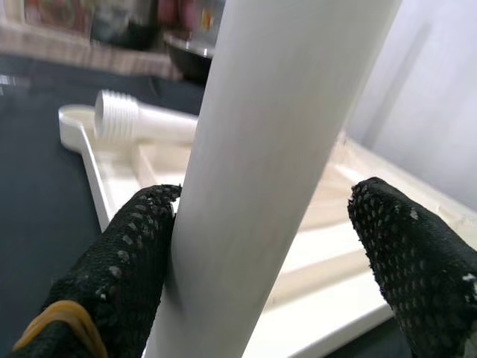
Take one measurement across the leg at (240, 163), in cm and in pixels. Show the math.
Physical size ≈ 3.2 cm
Opposite edges: (193, 143), (311, 195)
Size in pixels = sqrt((311 - 193)^2 + (195 - 143)^2) = 129 px
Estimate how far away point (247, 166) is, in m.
0.066
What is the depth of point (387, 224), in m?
0.078
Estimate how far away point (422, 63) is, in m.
0.604
